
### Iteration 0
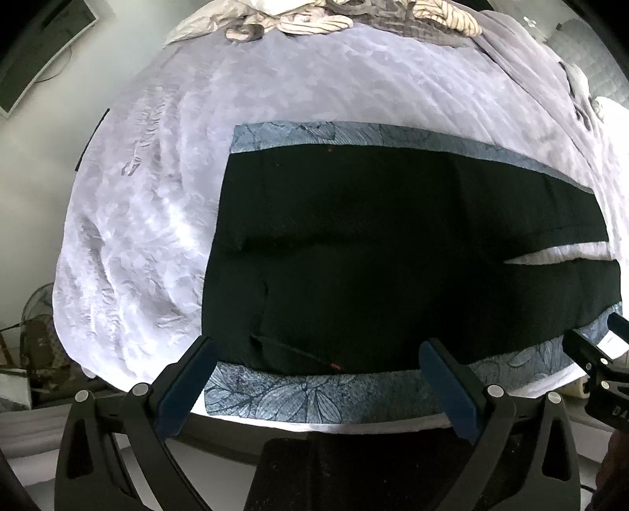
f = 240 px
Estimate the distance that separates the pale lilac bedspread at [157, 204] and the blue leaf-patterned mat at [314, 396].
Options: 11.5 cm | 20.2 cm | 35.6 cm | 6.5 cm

35.6 cm


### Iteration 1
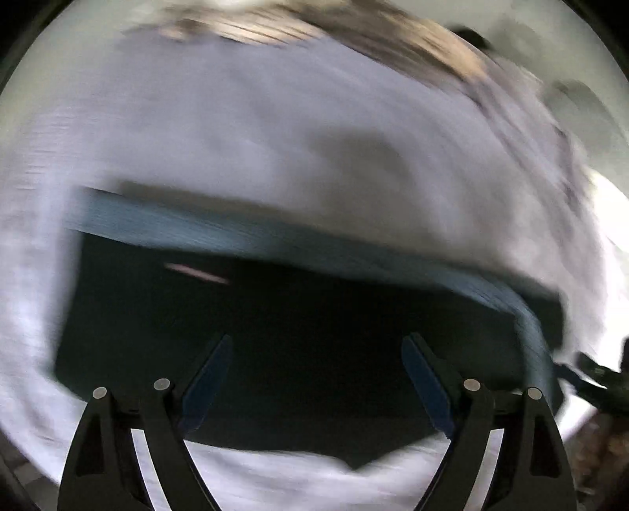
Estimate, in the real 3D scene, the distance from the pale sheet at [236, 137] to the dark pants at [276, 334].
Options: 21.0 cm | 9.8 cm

21.0 cm

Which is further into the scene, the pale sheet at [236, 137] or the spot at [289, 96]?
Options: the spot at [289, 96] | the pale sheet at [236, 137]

the spot at [289, 96]

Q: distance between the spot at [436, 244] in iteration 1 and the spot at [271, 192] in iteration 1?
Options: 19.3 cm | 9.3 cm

19.3 cm

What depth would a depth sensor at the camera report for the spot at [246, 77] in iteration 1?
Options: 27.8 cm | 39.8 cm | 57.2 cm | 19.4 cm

27.8 cm

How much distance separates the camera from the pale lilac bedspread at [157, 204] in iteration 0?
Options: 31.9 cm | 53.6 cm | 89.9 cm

31.9 cm

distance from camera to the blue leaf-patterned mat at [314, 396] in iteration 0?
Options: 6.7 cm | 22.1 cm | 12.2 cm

22.1 cm

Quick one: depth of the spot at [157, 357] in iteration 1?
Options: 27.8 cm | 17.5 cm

17.5 cm

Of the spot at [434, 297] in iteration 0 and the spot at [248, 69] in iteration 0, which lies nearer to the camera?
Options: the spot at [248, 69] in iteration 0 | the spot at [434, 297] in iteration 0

the spot at [434, 297] in iteration 0

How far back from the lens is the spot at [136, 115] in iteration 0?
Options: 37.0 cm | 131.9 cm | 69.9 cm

37.0 cm

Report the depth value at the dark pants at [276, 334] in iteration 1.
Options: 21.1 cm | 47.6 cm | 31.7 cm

21.1 cm

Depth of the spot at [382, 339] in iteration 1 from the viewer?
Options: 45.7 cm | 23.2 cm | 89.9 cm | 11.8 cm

23.2 cm

